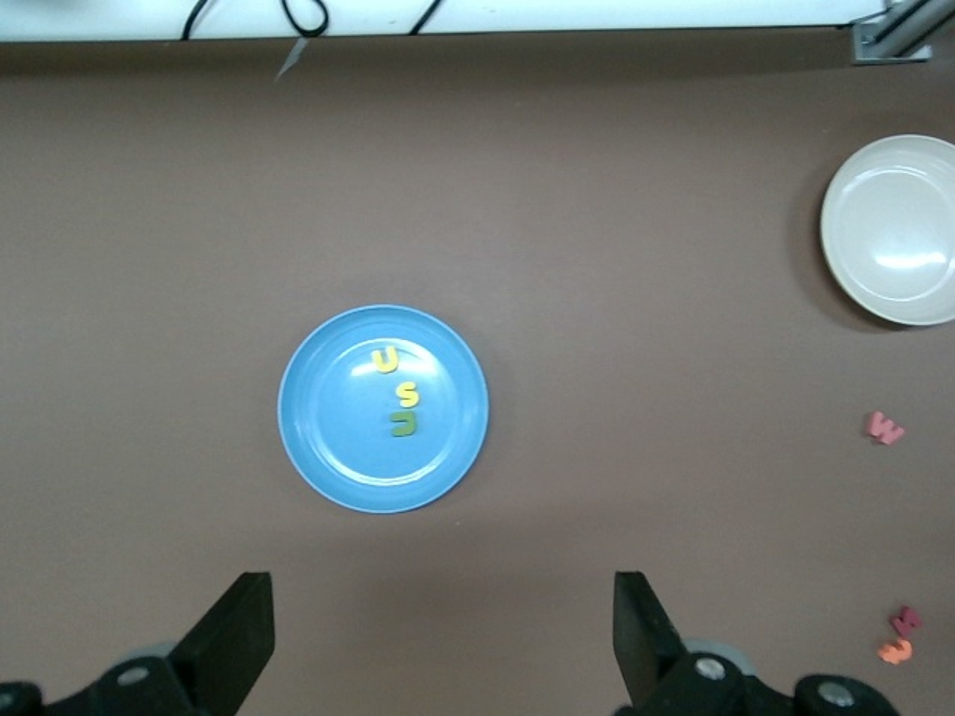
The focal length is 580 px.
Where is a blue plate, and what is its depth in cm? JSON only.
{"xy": [382, 394], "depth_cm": 56.7}
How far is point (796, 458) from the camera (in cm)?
59.1
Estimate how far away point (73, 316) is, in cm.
56.4
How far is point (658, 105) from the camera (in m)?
0.604
